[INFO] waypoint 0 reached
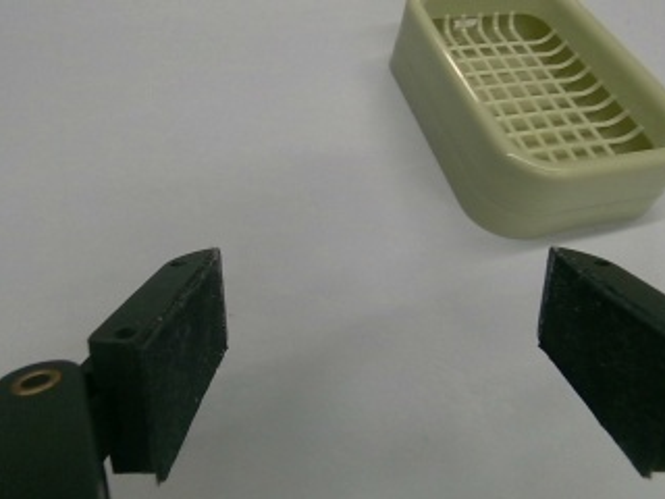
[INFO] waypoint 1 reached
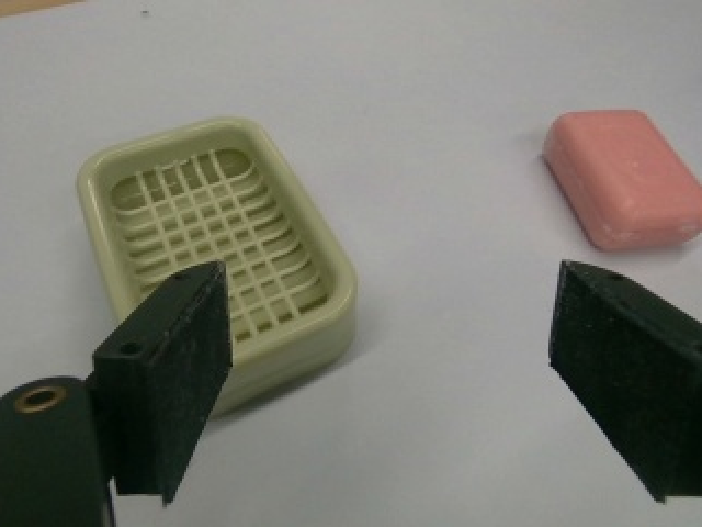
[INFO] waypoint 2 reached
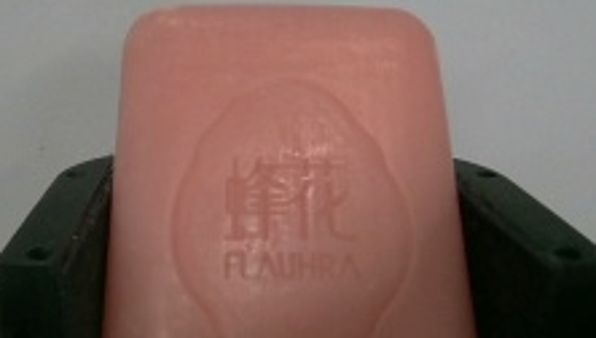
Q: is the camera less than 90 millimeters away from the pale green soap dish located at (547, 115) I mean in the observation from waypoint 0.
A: No
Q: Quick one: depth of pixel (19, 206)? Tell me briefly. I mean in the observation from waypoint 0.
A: Somewhere near 159 millimeters.
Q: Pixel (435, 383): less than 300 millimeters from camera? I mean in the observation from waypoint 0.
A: Yes
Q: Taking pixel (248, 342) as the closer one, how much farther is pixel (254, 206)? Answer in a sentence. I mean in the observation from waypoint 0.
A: My estimate is 29 millimeters.
